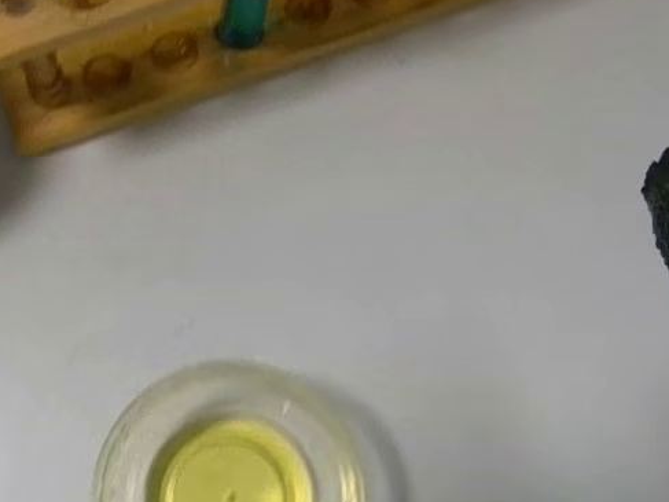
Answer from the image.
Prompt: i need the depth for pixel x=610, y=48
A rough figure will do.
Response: 40 cm

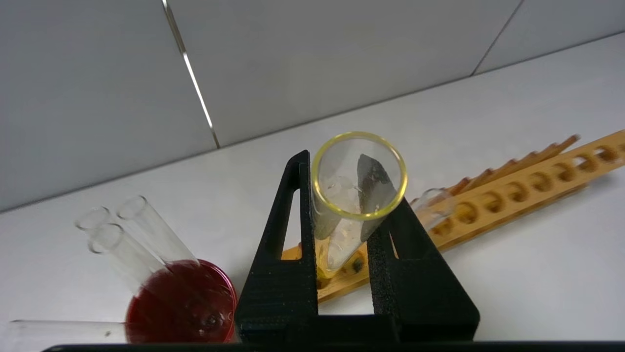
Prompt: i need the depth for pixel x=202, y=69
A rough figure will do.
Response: 30 cm

